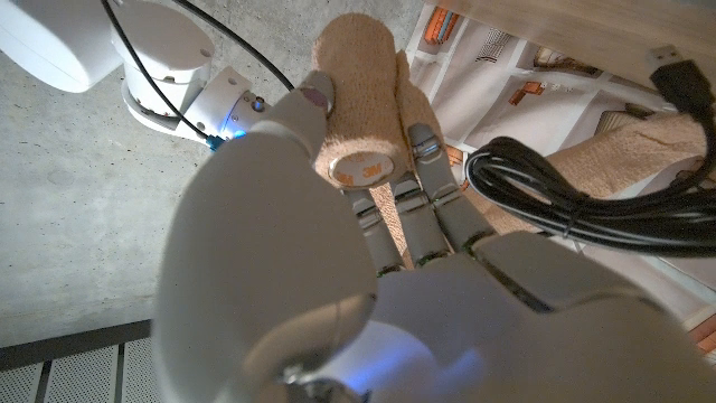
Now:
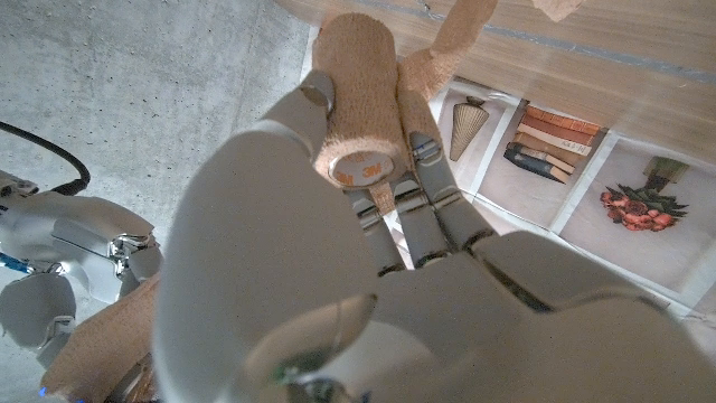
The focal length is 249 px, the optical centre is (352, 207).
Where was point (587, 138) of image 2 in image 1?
out of view
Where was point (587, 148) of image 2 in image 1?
out of view
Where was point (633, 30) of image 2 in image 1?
out of view
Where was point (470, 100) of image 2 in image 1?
[630, 108]
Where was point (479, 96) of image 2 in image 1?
[646, 105]
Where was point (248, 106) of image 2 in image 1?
hidden
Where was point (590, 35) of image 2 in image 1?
out of view
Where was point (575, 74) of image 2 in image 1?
out of view
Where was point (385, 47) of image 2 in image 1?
moved
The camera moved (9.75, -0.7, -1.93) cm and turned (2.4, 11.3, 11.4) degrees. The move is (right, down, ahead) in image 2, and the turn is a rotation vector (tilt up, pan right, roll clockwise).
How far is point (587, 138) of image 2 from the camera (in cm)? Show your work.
Match in image 1: out of view, so can't triangulate
Depth by eye ≈ 45.9 cm
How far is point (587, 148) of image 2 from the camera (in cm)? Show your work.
Match in image 1: out of view, so can't triangulate
Depth by eye ≈ 45.9 cm
